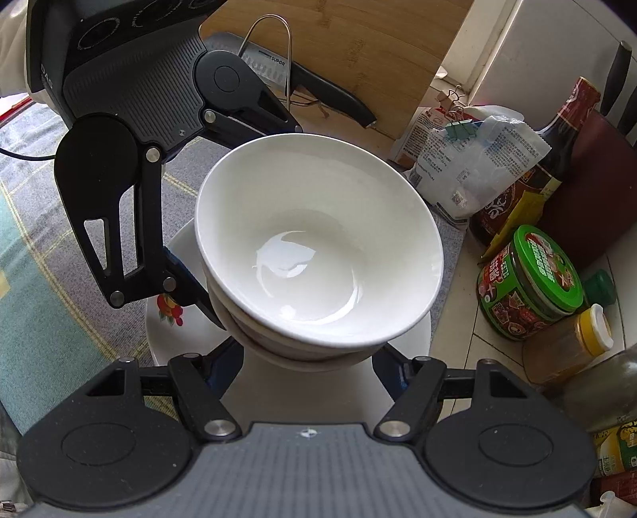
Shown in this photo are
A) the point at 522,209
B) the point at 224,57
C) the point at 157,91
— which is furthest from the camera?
the point at 522,209

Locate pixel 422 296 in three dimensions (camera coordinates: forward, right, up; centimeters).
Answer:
(11.0, 4.5, -0.9)

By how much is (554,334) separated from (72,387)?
41.3cm

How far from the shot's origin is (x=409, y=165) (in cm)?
35.8

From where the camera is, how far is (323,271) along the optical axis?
0.477ft

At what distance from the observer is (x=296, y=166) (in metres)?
0.139

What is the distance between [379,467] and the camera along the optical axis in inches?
1.72

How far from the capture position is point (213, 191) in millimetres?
112

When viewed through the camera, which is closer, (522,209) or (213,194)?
(213,194)

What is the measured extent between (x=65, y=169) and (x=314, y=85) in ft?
0.983

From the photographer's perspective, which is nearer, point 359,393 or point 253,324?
point 253,324

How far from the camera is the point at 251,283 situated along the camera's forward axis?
0.431 ft

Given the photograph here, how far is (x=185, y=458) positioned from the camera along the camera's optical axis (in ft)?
0.148

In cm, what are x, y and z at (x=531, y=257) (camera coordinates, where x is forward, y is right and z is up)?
(21.0, 20.0, 1.4)

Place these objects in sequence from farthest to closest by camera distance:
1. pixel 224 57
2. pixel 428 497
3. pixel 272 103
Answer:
pixel 272 103
pixel 224 57
pixel 428 497

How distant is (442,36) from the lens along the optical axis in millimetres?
227

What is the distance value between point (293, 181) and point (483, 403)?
0.411ft

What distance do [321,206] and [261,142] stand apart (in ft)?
0.150

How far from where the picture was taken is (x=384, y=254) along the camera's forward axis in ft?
0.457

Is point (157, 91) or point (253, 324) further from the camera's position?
point (157, 91)

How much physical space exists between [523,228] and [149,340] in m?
0.328

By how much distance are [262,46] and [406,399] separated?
42.1cm

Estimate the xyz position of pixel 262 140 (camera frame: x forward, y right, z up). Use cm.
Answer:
(12.5, -2.1, 6.0)
